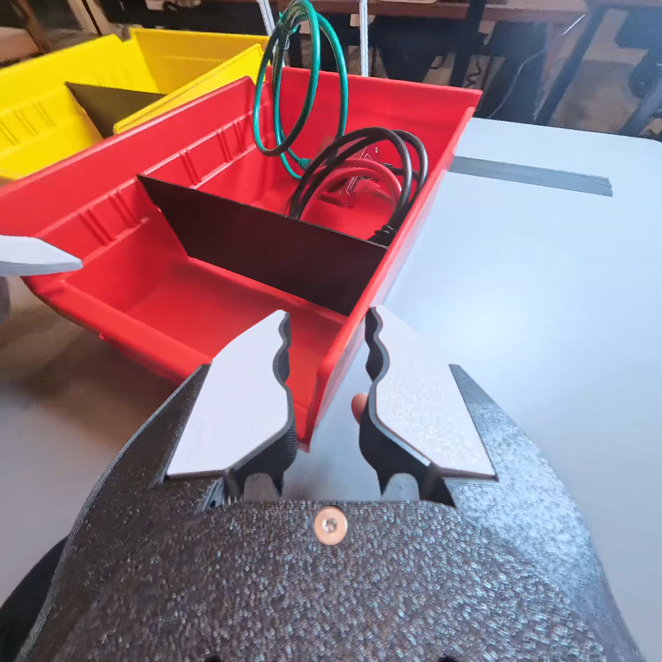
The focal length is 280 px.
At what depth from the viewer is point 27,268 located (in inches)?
6.01

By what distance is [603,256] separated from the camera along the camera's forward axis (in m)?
0.268

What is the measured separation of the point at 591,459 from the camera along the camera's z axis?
16.9cm

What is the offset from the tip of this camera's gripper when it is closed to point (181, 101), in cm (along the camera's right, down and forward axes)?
(-13.4, -19.8, 10.6)

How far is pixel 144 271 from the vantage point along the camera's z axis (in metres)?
0.226

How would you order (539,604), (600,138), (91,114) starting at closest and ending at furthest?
(539,604) → (91,114) → (600,138)

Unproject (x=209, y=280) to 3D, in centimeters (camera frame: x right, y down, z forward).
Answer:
(-10.7, -4.4, 24.4)

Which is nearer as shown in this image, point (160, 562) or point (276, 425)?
point (160, 562)

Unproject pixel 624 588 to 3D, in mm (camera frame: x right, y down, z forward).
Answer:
(144, 127, 137)

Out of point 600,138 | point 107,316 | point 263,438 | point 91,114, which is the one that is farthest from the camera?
point 600,138

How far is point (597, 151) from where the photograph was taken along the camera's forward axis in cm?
38.6

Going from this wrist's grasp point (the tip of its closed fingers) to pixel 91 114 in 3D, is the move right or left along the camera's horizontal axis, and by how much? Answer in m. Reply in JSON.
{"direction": "left", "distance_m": 0.300}

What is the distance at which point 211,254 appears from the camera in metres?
0.234

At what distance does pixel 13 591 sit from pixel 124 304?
170 mm

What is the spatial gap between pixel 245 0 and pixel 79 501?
6.350 feet

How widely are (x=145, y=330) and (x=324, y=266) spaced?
0.110 metres

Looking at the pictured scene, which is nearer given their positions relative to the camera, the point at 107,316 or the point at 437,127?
the point at 107,316

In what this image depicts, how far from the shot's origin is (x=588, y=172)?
1.166 ft

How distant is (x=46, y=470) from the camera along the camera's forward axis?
16.8 cm

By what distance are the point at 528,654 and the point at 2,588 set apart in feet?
0.758

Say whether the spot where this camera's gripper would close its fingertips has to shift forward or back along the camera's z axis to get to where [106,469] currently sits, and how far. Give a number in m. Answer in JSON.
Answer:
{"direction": "forward", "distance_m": 0.024}

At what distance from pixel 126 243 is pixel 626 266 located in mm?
432

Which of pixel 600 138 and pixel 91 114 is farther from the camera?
pixel 600 138

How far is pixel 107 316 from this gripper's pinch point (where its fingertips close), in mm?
123

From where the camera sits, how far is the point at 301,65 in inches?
65.65

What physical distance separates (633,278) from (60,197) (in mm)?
446

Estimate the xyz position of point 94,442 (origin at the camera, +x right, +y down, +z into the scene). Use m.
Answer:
(-0.151, 0.071, 0.177)
